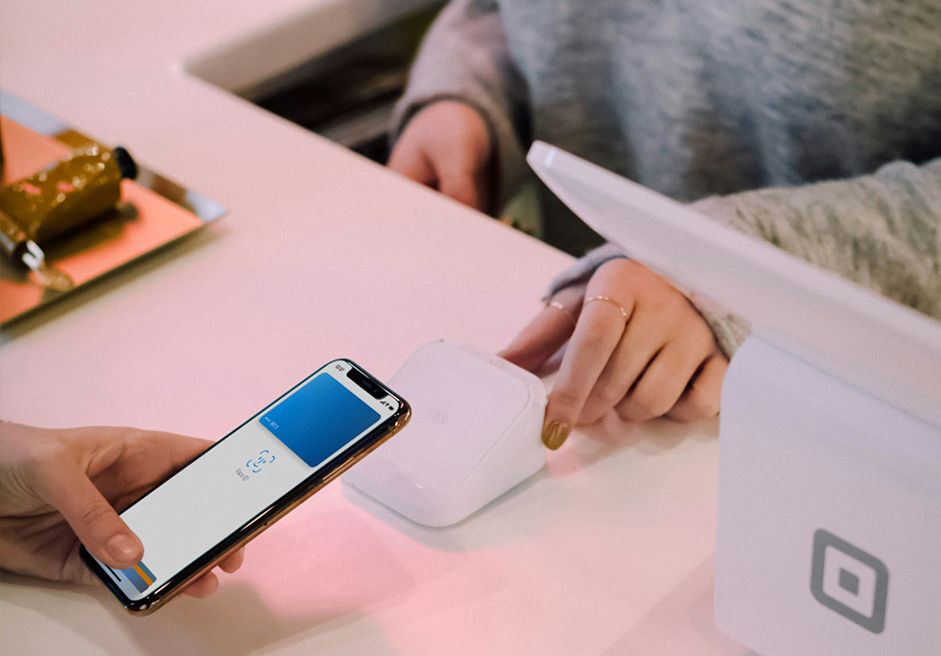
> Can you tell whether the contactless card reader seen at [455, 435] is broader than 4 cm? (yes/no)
Yes
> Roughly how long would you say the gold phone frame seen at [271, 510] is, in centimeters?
13.6
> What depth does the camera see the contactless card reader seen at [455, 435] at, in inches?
21.7
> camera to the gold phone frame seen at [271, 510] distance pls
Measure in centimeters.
50.7
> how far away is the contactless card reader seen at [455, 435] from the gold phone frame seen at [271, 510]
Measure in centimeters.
8.9
